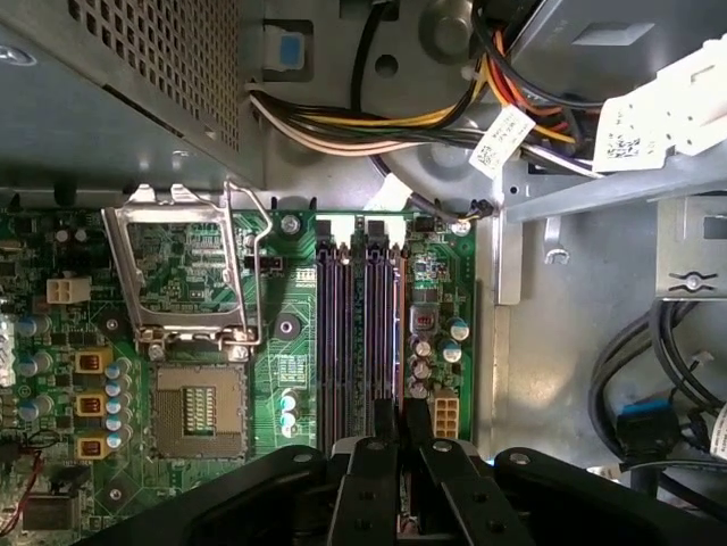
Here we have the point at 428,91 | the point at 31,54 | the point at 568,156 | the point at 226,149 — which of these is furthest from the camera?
the point at 428,91

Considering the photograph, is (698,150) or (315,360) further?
(315,360)

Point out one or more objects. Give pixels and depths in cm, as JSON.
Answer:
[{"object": "motherboard", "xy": [284, 363], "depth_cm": 19.4}, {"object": "small capacitors", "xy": [423, 346], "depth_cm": 18.3}, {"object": "white connector", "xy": [446, 411], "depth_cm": 18.4}]

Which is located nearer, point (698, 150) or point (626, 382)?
point (698, 150)

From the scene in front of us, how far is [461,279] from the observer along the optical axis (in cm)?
19.2

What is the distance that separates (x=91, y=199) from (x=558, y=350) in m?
0.222

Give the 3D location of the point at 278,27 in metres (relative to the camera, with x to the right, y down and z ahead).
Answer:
(-0.037, -0.109, 0.194)

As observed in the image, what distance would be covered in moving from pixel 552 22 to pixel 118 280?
186 millimetres

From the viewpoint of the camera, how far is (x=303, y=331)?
0.193 m

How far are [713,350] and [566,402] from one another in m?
0.074

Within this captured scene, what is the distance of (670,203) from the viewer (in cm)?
14.9

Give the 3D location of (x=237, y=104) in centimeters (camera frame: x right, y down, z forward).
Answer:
(-4.5, -6.1, 15.8)

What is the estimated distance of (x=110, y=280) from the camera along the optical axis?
19.1cm

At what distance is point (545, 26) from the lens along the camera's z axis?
0.126 m

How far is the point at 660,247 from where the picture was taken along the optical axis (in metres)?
0.149

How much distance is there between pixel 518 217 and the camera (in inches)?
6.92

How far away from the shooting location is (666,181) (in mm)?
87

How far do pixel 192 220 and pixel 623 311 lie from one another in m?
0.194
